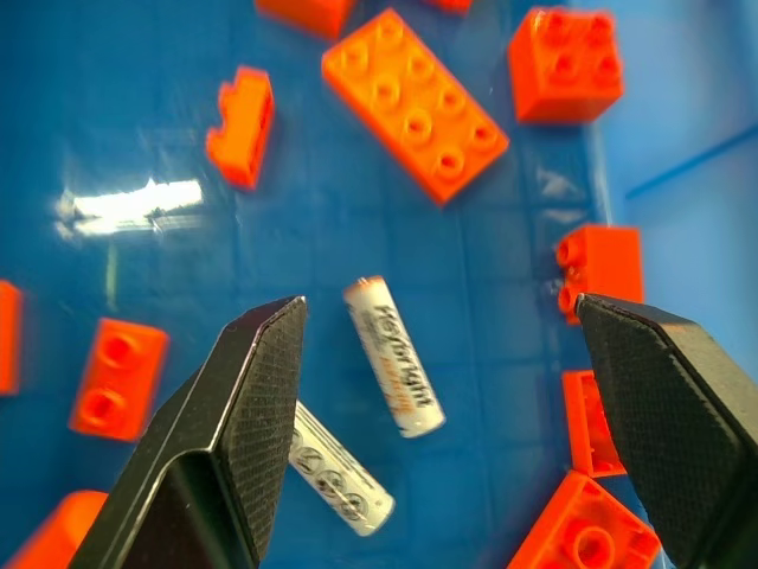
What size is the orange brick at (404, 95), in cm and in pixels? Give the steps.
Real span ~ 6.2 cm
Edge pixels: (351, 35), (476, 175)
Span in pixels = sqrt((476 - 351)**2 + (175 - 35)**2) = 188 px
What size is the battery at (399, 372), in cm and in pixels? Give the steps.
Real span ~ 4.8 cm
Edge pixels: (359, 281), (426, 432)
Span in pixels = sqrt((426 - 359)**2 + (432 - 281)**2) = 165 px
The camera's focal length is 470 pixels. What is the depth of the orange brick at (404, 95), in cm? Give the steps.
Distance from the camera = focal length * real span / span in pixels = 470 * 6.2 / 188 = 15.5 cm
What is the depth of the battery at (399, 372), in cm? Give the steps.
Distance from the camera = focal length * real span / span in pixels = 470 * 4.8 / 165 = 13.7 cm
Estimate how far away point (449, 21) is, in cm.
16.5
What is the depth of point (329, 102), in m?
0.157
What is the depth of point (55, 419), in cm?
13.0
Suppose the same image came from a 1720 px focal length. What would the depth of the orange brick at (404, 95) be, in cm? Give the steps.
Distance from the camera = focal length * real span / span in pixels = 1720 * 6.2 / 188 = 56.7 cm
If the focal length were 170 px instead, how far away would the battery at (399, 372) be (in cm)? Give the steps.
Distance from the camera = focal length * real span / span in pixels = 170 * 4.8 / 165 = 4.9 cm
